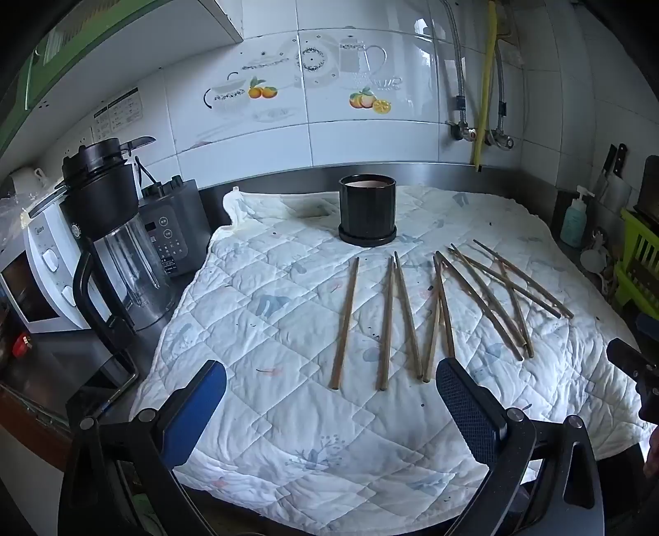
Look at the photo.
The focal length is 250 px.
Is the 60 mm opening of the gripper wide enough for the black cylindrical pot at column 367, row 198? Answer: no
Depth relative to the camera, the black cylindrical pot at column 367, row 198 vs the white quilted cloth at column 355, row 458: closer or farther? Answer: farther
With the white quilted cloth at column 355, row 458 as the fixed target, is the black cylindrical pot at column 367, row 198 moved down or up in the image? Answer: down
